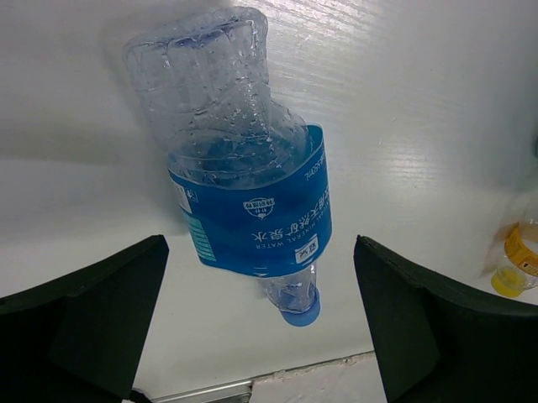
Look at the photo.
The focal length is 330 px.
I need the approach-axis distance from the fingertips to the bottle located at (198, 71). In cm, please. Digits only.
2.5

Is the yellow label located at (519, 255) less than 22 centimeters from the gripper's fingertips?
no

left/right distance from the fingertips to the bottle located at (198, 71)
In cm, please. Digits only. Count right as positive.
-1.8

